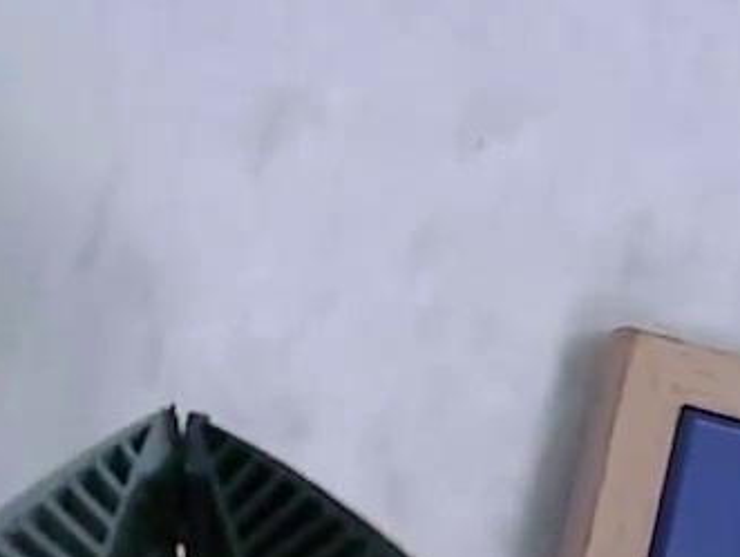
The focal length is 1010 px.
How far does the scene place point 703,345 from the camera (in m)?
0.169

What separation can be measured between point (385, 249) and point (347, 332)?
0.014 meters

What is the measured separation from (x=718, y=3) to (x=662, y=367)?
6.1cm

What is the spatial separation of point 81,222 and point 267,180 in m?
0.030

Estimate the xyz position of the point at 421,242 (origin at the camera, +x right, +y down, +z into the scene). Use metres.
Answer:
(0.008, -0.006, 0.162)

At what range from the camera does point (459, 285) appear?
0.533 feet

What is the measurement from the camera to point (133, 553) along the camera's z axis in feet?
0.338

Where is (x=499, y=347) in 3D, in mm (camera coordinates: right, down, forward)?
(20, 11, 163)

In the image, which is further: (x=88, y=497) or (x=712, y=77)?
(x=712, y=77)

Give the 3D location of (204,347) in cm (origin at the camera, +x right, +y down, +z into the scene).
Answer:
(-2.6, 1.1, 15.5)

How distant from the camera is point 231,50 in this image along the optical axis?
157 mm

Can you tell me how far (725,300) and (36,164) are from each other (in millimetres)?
111

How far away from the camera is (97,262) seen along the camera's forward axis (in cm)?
15.2

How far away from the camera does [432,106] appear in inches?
6.41

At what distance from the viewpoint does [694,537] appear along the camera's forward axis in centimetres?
15.7

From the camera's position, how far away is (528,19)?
166 millimetres

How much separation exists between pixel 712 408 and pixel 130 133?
9.7cm

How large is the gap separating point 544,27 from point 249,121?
0.163ft

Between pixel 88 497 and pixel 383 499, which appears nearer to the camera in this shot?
pixel 88 497

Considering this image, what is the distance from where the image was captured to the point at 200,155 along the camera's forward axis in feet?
0.511
